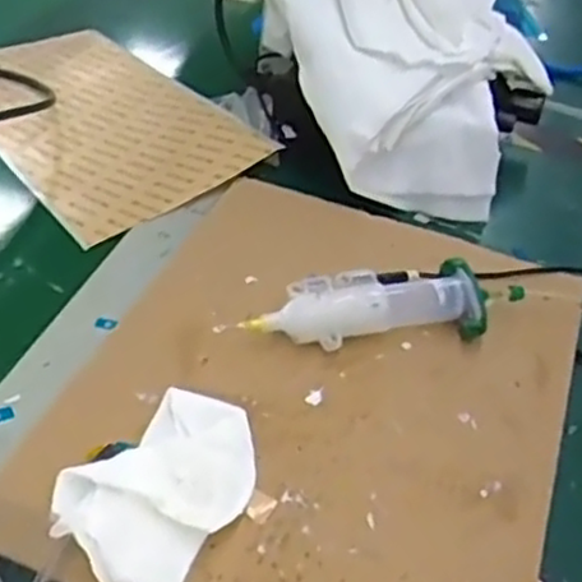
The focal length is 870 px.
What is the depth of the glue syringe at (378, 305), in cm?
51.0
